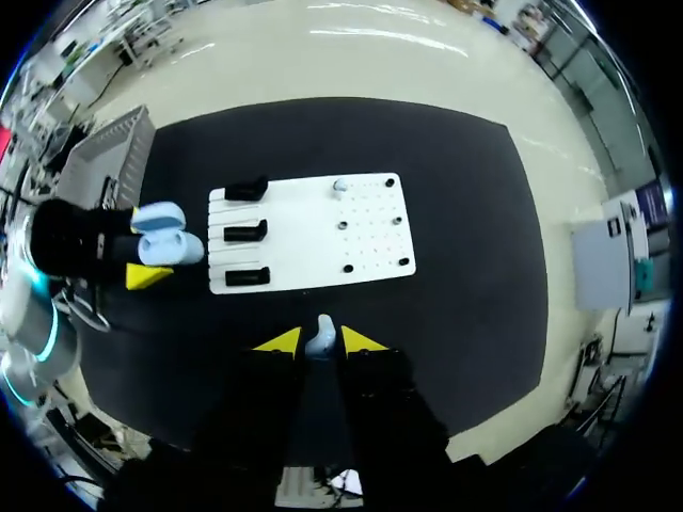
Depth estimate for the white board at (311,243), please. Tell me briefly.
It's about 30.8 centimetres away.
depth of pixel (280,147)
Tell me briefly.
Its depth is about 33.8 centimetres.
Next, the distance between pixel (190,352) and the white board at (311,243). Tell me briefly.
Somewhere around 25.6 centimetres.
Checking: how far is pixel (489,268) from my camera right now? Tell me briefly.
Approximately 32.7 centimetres.
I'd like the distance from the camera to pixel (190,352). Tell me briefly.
It's about 27.6 centimetres away.
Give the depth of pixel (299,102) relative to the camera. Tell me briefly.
About 35.8 centimetres.
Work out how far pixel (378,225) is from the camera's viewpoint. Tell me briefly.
It's about 31.8 centimetres away.
